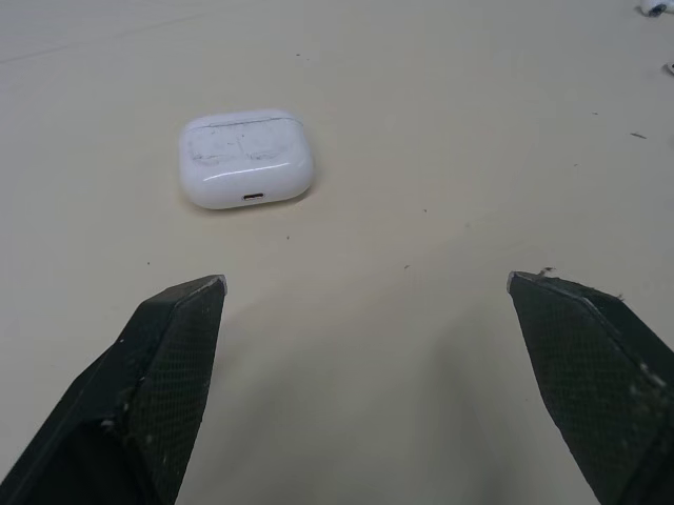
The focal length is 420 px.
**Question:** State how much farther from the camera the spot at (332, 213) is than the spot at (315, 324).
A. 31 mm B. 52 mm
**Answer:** A

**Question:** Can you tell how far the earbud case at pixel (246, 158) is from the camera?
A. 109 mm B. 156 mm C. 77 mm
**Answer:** B

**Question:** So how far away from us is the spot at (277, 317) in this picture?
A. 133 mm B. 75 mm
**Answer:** A

